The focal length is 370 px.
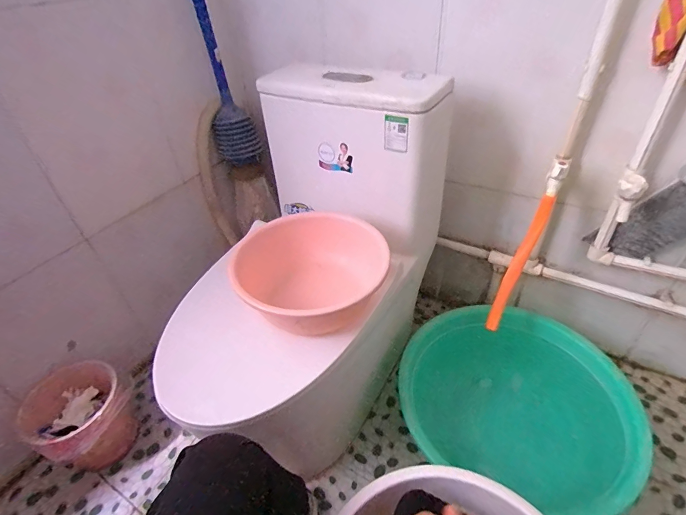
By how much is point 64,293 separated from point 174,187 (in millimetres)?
406

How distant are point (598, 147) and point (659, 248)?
0.258 m

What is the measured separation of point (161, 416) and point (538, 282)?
1114 mm

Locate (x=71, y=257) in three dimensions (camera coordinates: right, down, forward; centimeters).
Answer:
(-67.6, 0.1, 92.5)

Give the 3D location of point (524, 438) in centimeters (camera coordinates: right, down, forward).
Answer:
(37.8, 37.8, 77.6)

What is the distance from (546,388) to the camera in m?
0.834

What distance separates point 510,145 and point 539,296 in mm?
434

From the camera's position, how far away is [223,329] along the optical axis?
0.692 metres

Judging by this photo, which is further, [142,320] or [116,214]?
[142,320]

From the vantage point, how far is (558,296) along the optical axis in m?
1.020

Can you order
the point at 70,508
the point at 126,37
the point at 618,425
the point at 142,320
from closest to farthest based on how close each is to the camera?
the point at 618,425, the point at 70,508, the point at 126,37, the point at 142,320

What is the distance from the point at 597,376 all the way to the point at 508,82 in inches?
26.60

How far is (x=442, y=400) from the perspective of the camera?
0.846 m

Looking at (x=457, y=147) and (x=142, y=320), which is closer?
(x=457, y=147)

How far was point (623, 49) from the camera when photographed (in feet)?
2.176

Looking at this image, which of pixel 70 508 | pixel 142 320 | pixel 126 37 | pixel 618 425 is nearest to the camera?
pixel 618 425

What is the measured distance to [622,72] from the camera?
2.265 feet

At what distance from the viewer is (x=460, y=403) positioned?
0.845 meters

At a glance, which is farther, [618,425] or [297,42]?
[297,42]

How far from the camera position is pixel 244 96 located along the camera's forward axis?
106.3cm

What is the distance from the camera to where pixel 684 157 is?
2.310 feet

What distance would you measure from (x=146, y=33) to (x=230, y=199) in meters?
0.497

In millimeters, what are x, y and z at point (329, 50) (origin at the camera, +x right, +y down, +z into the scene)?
(-35, -562, 1011)
